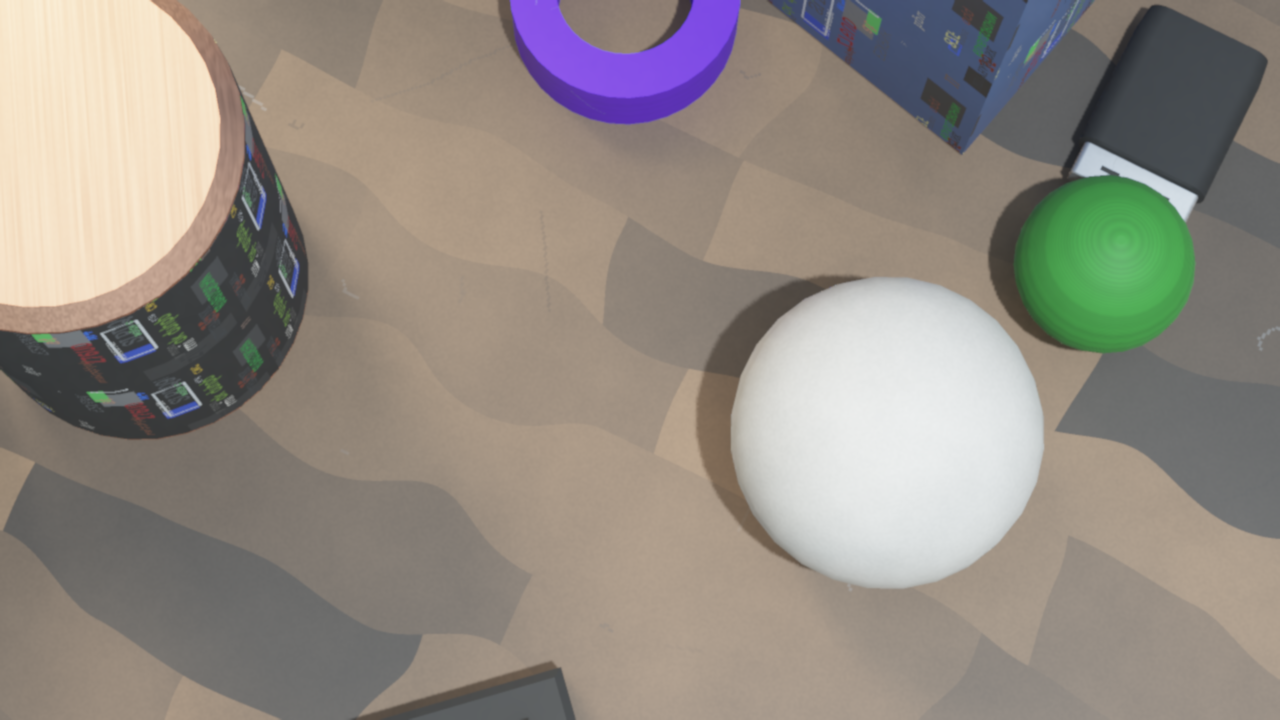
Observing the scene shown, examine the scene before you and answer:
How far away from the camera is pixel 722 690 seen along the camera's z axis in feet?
1.85

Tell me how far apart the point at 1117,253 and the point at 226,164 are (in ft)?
0.64

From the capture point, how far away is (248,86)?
596 millimetres

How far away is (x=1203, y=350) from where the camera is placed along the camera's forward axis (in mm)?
584

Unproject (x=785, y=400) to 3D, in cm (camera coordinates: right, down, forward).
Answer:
(3.0, 0.8, 52.1)

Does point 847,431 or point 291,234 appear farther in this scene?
point 291,234

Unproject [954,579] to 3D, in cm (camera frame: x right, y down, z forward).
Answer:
(7.1, 4.9, 57.1)

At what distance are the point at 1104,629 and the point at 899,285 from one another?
98mm

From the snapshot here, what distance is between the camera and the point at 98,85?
1.577 feet

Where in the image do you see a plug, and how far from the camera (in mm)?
[1171,107], 585 mm

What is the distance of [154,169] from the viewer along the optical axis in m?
0.48

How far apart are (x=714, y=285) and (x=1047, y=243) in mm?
79

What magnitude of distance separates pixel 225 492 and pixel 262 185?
9.6 cm

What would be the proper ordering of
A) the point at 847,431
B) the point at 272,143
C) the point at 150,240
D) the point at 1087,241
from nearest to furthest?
the point at 150,240 < the point at 847,431 < the point at 1087,241 < the point at 272,143

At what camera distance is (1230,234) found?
0.59 m

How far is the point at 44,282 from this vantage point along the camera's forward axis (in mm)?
472

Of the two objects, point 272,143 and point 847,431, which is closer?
point 847,431

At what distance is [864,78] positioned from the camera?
598mm
